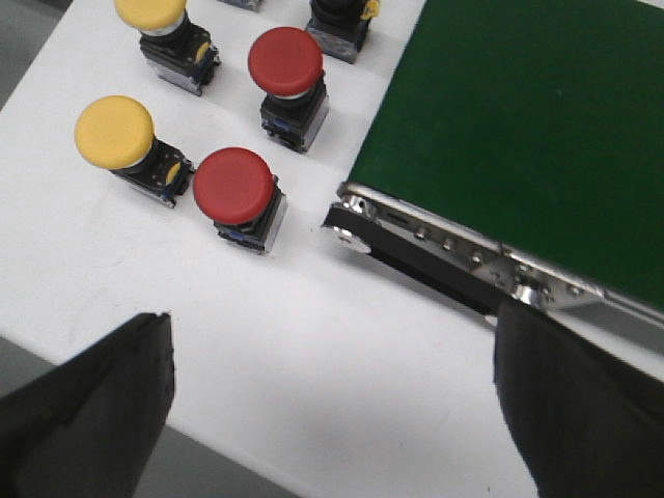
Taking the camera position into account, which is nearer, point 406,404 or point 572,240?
point 572,240

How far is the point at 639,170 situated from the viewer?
245 millimetres

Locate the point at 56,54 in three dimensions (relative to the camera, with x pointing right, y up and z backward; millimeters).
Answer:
(-187, 116, -347)

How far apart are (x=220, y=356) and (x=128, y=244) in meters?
0.090

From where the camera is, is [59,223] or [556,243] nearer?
[556,243]

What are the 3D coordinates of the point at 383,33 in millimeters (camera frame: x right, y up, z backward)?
(34, 130, -346)

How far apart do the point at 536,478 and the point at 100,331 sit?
26.9cm

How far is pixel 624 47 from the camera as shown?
261mm

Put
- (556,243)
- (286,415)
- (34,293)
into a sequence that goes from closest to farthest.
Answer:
1. (556,243)
2. (286,415)
3. (34,293)

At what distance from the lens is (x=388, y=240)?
24.2 centimetres

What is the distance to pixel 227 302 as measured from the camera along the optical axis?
304 mm

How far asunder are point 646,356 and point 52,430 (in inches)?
12.34

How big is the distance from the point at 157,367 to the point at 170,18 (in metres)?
0.221

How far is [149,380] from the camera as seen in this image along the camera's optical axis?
0.325ft

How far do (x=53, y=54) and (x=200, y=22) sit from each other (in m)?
0.101

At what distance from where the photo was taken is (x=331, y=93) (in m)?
0.336

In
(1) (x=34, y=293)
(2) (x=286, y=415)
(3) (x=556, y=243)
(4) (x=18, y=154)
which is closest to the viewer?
(3) (x=556, y=243)

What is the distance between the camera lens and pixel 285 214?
31.7 cm

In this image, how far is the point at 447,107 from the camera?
255mm

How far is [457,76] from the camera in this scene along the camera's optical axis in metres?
0.260

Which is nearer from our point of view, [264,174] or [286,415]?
[264,174]

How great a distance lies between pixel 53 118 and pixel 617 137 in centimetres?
33.4

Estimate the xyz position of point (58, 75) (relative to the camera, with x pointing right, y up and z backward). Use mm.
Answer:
(-183, 101, -343)
